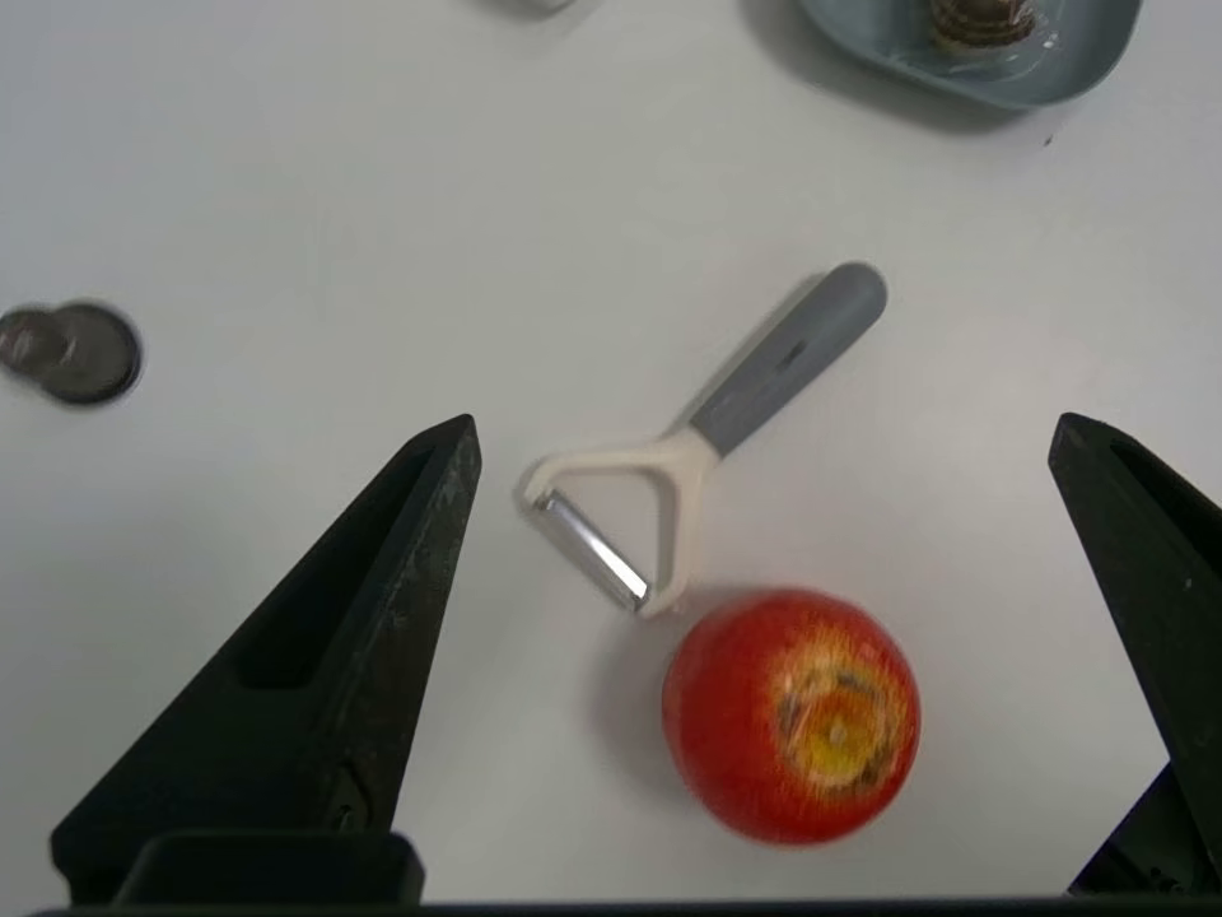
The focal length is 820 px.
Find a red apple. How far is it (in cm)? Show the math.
Location: (789, 692)
Edge pixels: (745, 600), (840, 834)
Size in pixels = √((840 − 745)² + (834 − 600)²) = 253 px
Real size ≈ 7.1 cm
Depth = focal length × real size / size in pixels = 820 × 7.1 / 253 = 23.0 cm
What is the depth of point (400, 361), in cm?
28.8
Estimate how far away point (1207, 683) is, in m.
0.088
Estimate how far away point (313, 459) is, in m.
0.283
